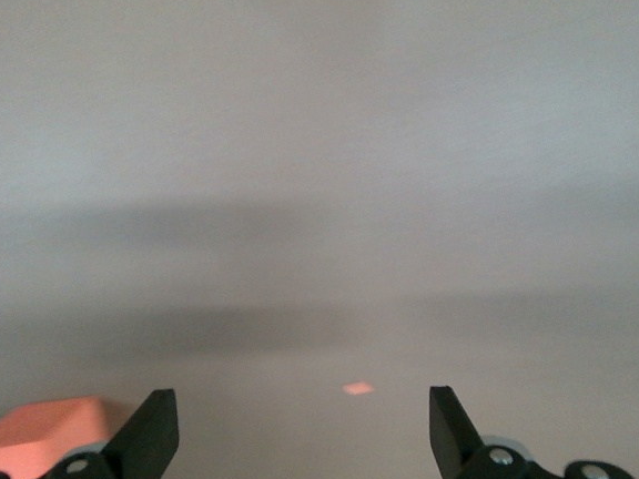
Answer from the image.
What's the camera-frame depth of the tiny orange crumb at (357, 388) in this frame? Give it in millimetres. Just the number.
326

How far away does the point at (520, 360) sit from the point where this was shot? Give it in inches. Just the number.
12.4

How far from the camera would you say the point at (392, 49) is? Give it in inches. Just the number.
11.4

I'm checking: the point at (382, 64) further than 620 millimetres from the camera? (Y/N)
N

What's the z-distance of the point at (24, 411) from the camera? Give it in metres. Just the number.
0.320

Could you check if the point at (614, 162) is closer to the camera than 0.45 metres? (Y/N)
Y

